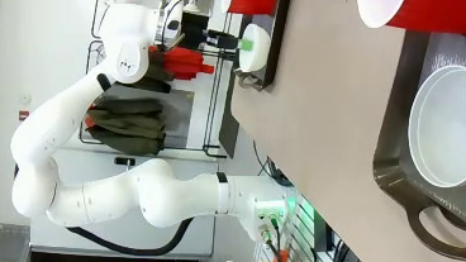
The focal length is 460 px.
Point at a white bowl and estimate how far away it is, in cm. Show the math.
Location: (459, 117)
Opposite edges: (457, 66), (457, 185)
Apparent size = 185 - 66 = 119 px
Real size ~ 11.3 cm
Depth = focal length * real size / apparent size = 460 * 11.3 / 119 = 43.7 cm
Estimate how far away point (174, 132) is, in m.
4.705
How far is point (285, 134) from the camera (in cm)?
92.5
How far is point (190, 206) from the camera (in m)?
1.156
